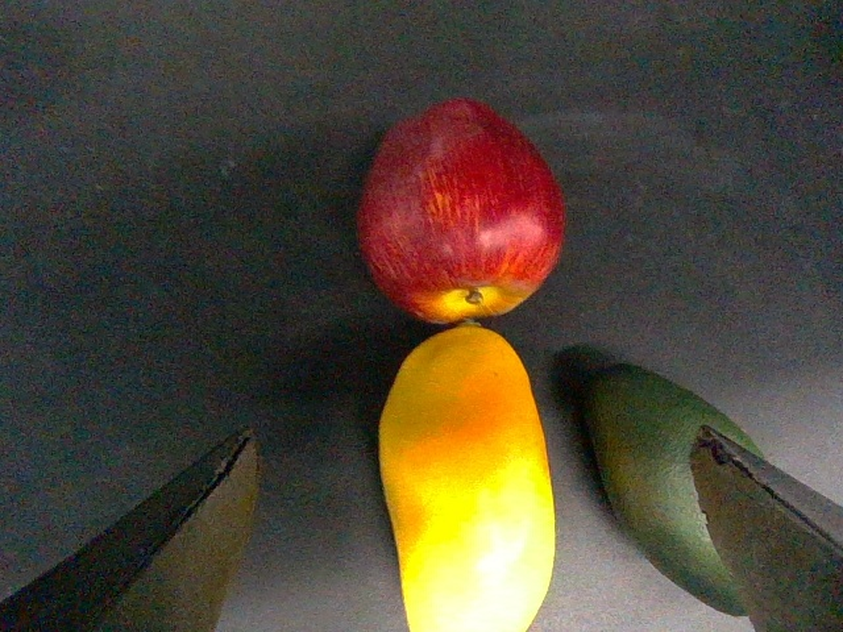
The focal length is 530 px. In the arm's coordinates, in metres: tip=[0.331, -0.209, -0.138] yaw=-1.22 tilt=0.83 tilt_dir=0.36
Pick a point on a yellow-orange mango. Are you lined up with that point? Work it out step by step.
Yellow-orange mango: pixel (468, 489)
Spot straight below the gripper: (445, 458)
Error right in the picture ≈ 0.007 m
Error up in the picture ≈ -0.009 m
Picture right, in the arm's axes = (cos(yaw), sin(yaw)) = (cos(-1.22), sin(-1.22)) = (0.344, -0.939)
Picture up, in the arm's axes = (-sin(yaw), cos(yaw)) = (0.939, 0.344)
Move = error right · picture right + error up · picture up = 0.007 · (0.344, -0.939) + (-0.009) · (0.939, 0.344) = (-0.006, -0.010) m
Goal = tip + move = (0.331, -0.209) + (-0.006, -0.010) = (0.325, -0.219) m
Length of the move = √((-0.006)² + (-0.010)²) = 0.012 m
Lined up (within 0.02 m)? 0.012 < 0.02, so yes
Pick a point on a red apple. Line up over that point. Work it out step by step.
Red apple: pixel (460, 211)
Spot straight below the gripper: (445, 458)
Error right in the picture ≈ 0.003 m
Error up in the picture ≈ 0.076 m
Picture right, in the arm's axes = (cos(yaw), sin(yaw)) = (cos(-1.22), sin(-1.22)) = (0.344, -0.939)
Picture up, in the arm's axes = (-sin(yaw), cos(yaw)) = (0.939, 0.344)
Move = error right · picture right + error up · picture up = 0.003 · (0.344, -0.939) + 0.076 · (0.939, 0.344) = (0.072, 0.023) m
Goal = tip + move = (0.331, -0.209) + (0.072, 0.023) = (0.403, -0.186) m
Length of the move = √(0.072² + 0.023²) = 0.076 m
Lined up before moving (within 0.02 m)? 0.076 ≥ 0.02, so no
